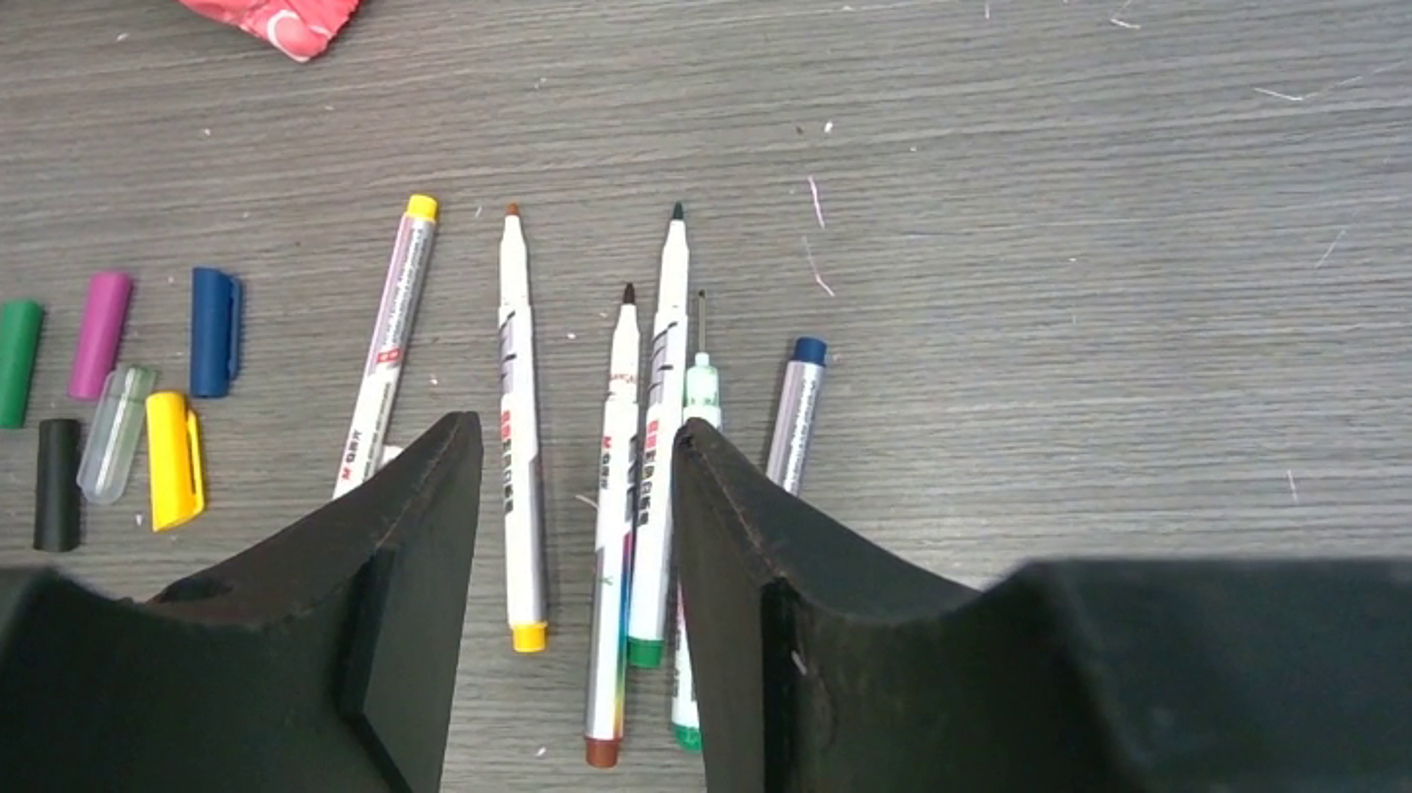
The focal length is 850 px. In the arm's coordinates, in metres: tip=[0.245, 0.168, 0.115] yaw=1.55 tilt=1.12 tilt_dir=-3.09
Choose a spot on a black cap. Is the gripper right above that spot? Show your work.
Black cap: at (57, 431)
Going straight down, the gripper lands at: (624, 475)
Error right in the picture ≈ -0.178 m
Error up in the picture ≈ 0.014 m
Picture right, in the arm's axes = (cos(yaw), sin(yaw)) = (cos(1.55), sin(1.55)) = (0.021, 1.000)
Picture up, in the arm's axes = (-sin(yaw), cos(yaw)) = (-1.000, 0.021)
Move = error right × picture right + error up × picture up = -0.178 × (0.021, 1.000) + 0.014 × (-1.000, 0.021) = (-0.018, -0.178) m
New position = tip + move = (0.245, 0.168) + (-0.018, -0.178) = (0.227, -0.010) m
Length of the move = √((-0.018)² + (-0.178)²) = 0.179 m
Lined up (within 0.02 m)? 0.179 ≥ 0.02, so no
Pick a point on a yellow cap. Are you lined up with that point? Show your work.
Yellow cap: at (525, 635)
Going straight down, the gripper lands at: (624, 475)
Error right in the picture ≈ -0.028 m
Error up in the picture ≈ -0.044 m
Picture right, in the arm's axes = (cos(yaw), sin(yaw)) = (cos(1.55), sin(1.55)) = (0.021, 1.000)
Picture up, in the arm's axes = (-sin(yaw), cos(yaw)) = (-1.000, 0.021)
Move = error right × picture right + error up × picture up = -0.028 × (0.021, 1.000) + (-0.044) × (-1.000, 0.021) = (0.043, -0.029) m
New position = tip + move = (0.245, 0.168) + (0.043, -0.029) = (0.288, 0.139) m
Length of the move = √(0.043² + (-0.029)²) = 0.052 m
Lined up (within 0.02 m)? 0.052 ≥ 0.02, so no
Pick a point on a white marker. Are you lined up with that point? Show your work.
White marker: at (651, 553)
Going straight down, the gripper lands at: (624, 475)
Error right in the picture ≈ 0.007 m
Error up in the picture ≈ -0.021 m
Picture right, in the arm's axes = (cos(yaw), sin(yaw)) = (cos(1.55), sin(1.55)) = (0.021, 1.000)
Picture up, in the arm's axes = (-sin(yaw), cos(yaw)) = (-1.000, 0.021)
Move = error right × picture right + error up × picture up = 0.007 × (0.021, 1.000) + (-0.021) × (-1.000, 0.021) = (0.021, 0.007) m
New position = tip + move = (0.245, 0.168) + (0.021, 0.007) = (0.266, 0.175) m
Length of the move = √(0.021² + 0.007²) = 0.022 m
Lined up (within 0.02 m)? 0.022 ≥ 0.02, so no
